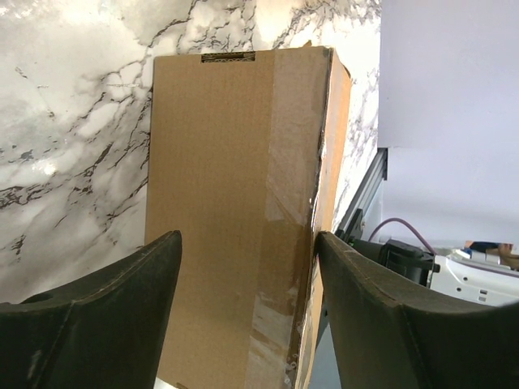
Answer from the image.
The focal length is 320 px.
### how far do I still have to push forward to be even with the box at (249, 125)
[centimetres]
3.4 centimetres

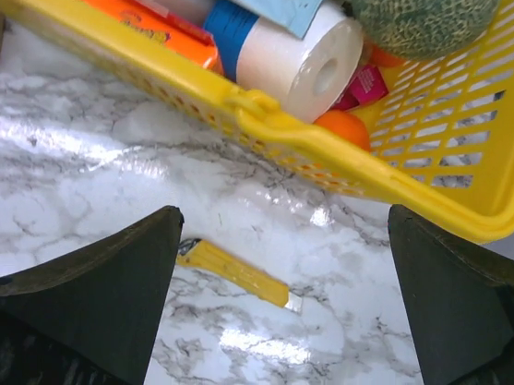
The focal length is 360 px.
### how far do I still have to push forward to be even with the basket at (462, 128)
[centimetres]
10.3 centimetres

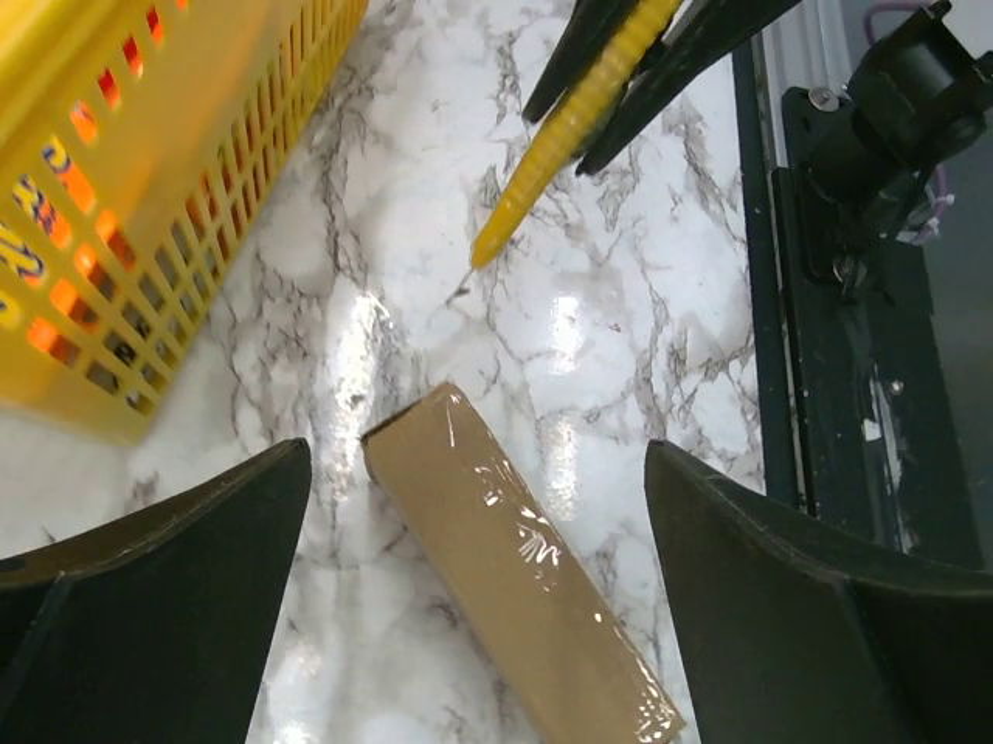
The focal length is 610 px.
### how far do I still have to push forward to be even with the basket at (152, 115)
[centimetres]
13.7 centimetres

